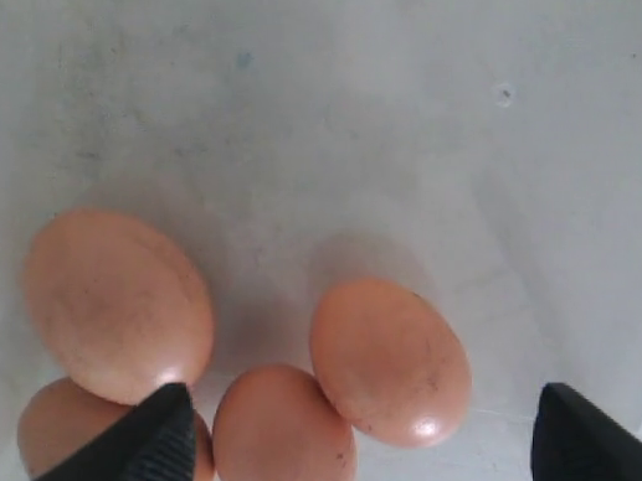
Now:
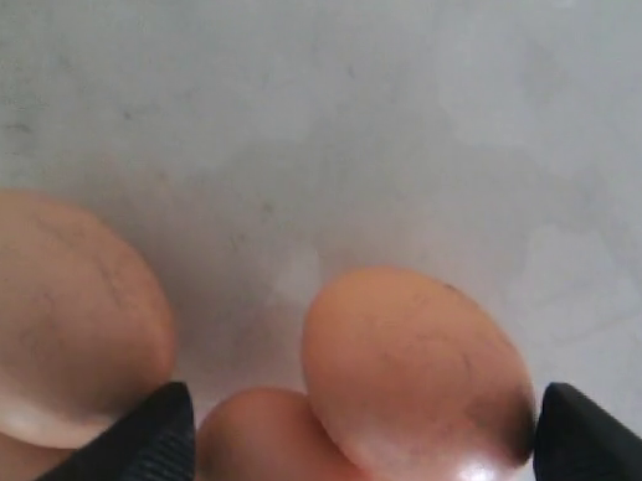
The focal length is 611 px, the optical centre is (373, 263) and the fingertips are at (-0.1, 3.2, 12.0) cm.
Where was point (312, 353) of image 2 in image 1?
[317, 339]
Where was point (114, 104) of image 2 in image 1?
[171, 145]
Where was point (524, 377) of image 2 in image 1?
[465, 358]
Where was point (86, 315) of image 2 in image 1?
[168, 307]
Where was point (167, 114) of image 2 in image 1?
[212, 155]
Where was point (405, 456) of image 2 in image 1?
[382, 412]
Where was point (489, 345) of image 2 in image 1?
[443, 336]
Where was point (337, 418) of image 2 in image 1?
[334, 385]
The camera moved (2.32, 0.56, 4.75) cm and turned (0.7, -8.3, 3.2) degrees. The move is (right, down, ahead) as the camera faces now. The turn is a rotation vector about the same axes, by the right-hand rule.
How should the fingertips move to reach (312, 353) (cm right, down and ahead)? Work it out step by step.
In image 1: (317, 339)
Lens distortion: small
With the camera's turn undone = (317, 339) rotated by (-0.7, 8.3, -3.2) degrees = (410, 347)
Disparity in x = 410 − 312 = 98 px
Pixels from centre = 410 − 373 = 37 px
Depth = (focal length × move right − pixels from centre × move ahead) ÷ disparity = (611 × 2.32 − 37 × 4.75) ÷ 98 = (1417.52 − 175.75) ÷ 98 = 1241.77 ÷ 98 = 12.7 cm
Right of the camera = (x − centre x) × depth ÷ focal length = (312 − 373) × 12.7 ÷ 611 = -1.3 cm
Down from the camera = (y − centre y) × depth ÷ focal length = (353 − 263) × 12.7 ÷ 611 = 1.9 cm
From the fingertips = (right, down, depth) − fingertips = (-1.3, 1.9, 12.7) − (-0.1, 3.2, 12.0) = (-1.2, -1.3, 0.7) cm
Between the fingers? maybe
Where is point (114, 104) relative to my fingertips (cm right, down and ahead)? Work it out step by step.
In image 1: (171, 145)
Lens distortion: small
With the camera's turn undone = (171, 145) rotated by (-0.7, 8.3, -3.2) degrees = (260, 165)
Disparity in x = 260 − 114 = 146 px
Pixels from centre = 260 − 373 = -113 px
Depth = (focal length × move right − pixels from centre × move ahead) ÷ disparity = (611 × 2.32 − (-113) × 4.75) ÷ 146 = (1417.52 − (-536.75)) ÷ 146 = 1954.27 ÷ 146 = 13.4 cm
Right of the camera = (x − centre x) × depth ÷ focal length = (114 − 373) × 13.4 ÷ 611 = -5.7 cm
Down from the camera = (y − centre y) × depth ÷ focal length = (104 − 263) × 13.4 ÷ 611 = -3.5 cm
From the fingertips = (right, down, depth) − fingertips = (-5.7, -3.5, 13.4) − (-0.1, 3.2, 12.0) = (-5.6, -6.7, 1.4) cm
Between the fingers? no
